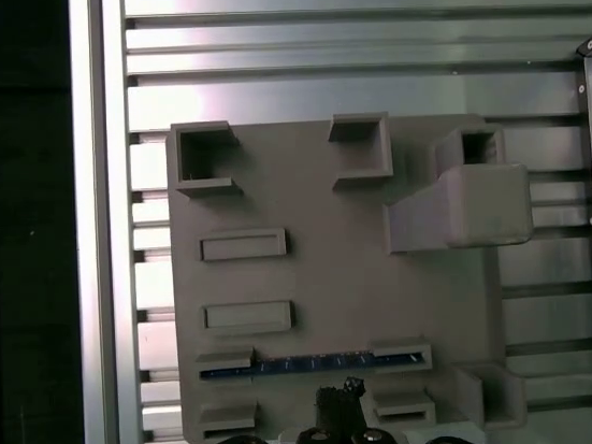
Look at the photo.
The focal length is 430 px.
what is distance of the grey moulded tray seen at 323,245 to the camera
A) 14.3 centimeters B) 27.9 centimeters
B
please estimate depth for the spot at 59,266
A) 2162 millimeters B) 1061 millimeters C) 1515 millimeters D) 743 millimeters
B
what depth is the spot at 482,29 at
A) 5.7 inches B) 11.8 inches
B
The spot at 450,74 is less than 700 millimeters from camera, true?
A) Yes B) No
A
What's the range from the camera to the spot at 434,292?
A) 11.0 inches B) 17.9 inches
A
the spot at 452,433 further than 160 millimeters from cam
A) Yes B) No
A
